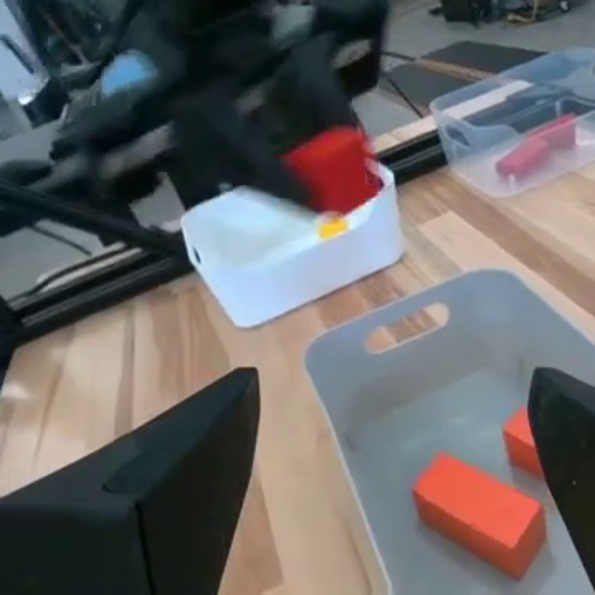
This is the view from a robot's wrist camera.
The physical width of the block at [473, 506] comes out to 3.9 centimeters.
